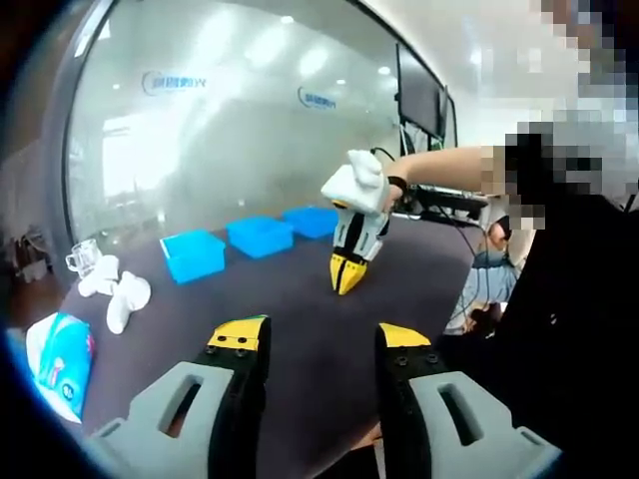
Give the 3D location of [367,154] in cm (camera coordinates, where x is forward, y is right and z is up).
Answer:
(24.5, 5.2, 9.4)

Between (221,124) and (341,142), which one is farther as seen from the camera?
(341,142)

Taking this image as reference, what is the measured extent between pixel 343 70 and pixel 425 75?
44.7 centimetres

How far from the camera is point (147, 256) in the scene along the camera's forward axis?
403 millimetres

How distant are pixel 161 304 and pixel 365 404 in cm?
31.3

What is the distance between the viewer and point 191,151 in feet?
1.788

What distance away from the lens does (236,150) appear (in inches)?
25.89

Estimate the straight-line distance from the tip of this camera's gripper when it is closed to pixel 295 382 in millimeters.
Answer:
99

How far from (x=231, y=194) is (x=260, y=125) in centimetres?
28.0

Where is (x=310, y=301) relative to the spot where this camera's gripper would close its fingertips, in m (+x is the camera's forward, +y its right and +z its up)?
(0.166, -0.020, -0.050)

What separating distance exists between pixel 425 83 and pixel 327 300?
1138 mm

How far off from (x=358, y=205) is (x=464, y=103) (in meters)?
3.356

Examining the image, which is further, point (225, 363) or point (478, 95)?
point (478, 95)

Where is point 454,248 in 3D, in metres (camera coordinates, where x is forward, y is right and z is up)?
(0.473, 0.332, -0.046)

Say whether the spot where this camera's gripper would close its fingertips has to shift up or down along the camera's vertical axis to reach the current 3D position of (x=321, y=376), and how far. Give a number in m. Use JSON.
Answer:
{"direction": "down", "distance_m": 0.087}

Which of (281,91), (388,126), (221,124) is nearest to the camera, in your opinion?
(221,124)

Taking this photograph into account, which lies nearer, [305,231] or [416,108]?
[305,231]

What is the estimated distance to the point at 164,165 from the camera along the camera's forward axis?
1.611 feet

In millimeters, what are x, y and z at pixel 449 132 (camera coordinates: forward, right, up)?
(2350, 1724, 1376)

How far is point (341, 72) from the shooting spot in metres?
0.904

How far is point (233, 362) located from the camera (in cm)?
6.3

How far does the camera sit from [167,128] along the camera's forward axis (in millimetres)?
461

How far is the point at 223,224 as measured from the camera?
69.0 centimetres

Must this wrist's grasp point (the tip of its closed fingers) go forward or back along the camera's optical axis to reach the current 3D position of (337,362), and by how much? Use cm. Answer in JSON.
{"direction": "forward", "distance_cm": 5.9}

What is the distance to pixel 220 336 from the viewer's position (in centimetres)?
7.7

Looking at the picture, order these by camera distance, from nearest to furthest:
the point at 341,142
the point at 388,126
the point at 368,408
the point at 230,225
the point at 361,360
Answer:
the point at 368,408 → the point at 361,360 → the point at 230,225 → the point at 341,142 → the point at 388,126

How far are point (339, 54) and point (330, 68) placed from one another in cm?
14.7
